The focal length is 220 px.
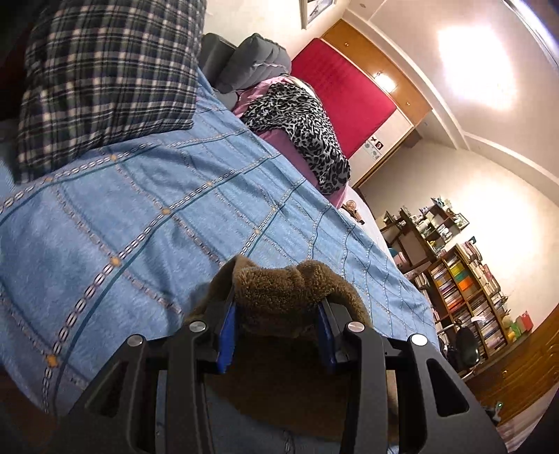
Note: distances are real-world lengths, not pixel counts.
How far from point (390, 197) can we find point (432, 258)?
241.6 cm

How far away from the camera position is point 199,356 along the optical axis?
2.38 inches

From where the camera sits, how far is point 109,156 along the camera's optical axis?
235mm

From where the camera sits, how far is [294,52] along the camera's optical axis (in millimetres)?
2370

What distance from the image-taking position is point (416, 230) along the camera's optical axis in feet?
9.443

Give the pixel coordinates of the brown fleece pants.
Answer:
(280,293)

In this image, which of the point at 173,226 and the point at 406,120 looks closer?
the point at 173,226

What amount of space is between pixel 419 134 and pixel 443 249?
3.868m

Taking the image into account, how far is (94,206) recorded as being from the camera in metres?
0.181

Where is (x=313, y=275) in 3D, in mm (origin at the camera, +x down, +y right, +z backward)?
(21, 18, -101)

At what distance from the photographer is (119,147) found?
0.255 m

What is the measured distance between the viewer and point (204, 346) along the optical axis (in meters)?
0.065

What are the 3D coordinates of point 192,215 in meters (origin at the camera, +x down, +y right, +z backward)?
(-0.022, -0.129, -0.313)

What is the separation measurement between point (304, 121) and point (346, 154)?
2592 millimetres

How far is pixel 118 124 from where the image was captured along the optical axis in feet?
0.767

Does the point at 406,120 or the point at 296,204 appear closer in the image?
the point at 296,204

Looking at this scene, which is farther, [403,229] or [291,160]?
[403,229]

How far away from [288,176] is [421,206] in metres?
3.898
